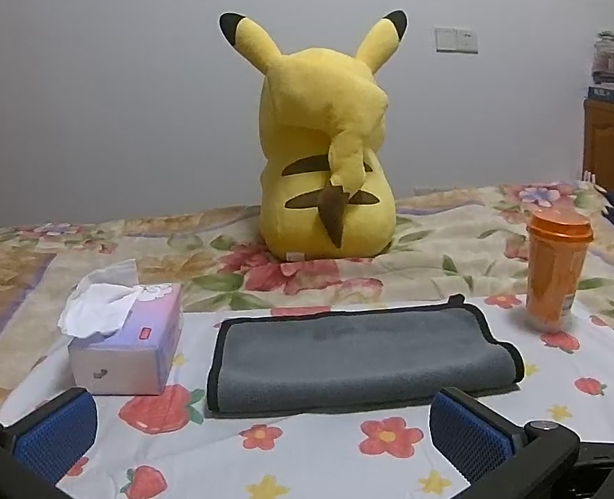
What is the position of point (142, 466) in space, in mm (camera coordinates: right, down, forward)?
(-127, 170, 367)

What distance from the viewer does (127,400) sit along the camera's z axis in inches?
17.98

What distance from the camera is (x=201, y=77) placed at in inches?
67.37

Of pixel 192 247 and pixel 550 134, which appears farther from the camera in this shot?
pixel 550 134

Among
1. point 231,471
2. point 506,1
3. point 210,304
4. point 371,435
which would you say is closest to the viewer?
point 231,471

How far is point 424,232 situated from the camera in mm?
980

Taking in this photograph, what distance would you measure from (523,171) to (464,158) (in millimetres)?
278

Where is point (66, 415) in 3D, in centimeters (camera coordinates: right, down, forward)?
(-5.8, 4.0, 11.1)

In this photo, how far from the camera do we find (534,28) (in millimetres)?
1769

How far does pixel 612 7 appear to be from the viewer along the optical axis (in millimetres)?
1748

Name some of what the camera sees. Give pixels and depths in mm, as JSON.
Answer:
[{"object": "white flowered cloth", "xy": [304, 481], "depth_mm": 360}, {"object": "lid", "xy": [561, 225], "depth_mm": 530}, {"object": "yellow plush toy", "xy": [325, 153], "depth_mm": 833}, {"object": "tissue box", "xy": [130, 341], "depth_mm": 454}, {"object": "grey towel", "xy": [360, 359], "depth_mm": 512}]

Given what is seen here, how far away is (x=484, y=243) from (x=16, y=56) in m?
1.680

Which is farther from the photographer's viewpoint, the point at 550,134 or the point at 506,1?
the point at 550,134

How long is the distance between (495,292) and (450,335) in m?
0.201

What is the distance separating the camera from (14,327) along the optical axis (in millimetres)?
607

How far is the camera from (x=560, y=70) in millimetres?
1831

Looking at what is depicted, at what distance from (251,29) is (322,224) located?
404 mm

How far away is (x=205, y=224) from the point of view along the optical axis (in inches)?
41.89
